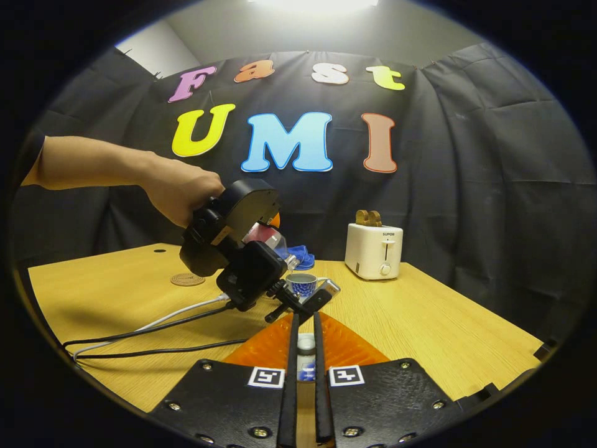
### Now find how far the desk at pixel 433,330 is from the point at 351,248. Measure in cm. No need to be exact.
about 42 cm

### Depth of the desk at pixel 433,330 from the viewer? Measure in cm. No need to be exact.
about 22 cm

### ok so the point at 326,306 and the point at 185,142, which one is further away from the camera in this shot
the point at 185,142

### please estimate depth for the point at 369,317
Measure in cm. No need to be exact.
about 30 cm

### Which is the more faraway one, the point at 220,121 or the point at 393,260?
the point at 220,121

### For the log: distance between the point at 220,121 and the point at 326,306? Measure in cm. No need to be exact.
about 87 cm

### Guess how far the point at 136,264 is from the lens. Measure in cm. No need to be exact.
about 47 cm

### Please determine how far apart the point at 369,317 and the point at 185,142 are. Measure in cm. No need to be exact.
about 95 cm

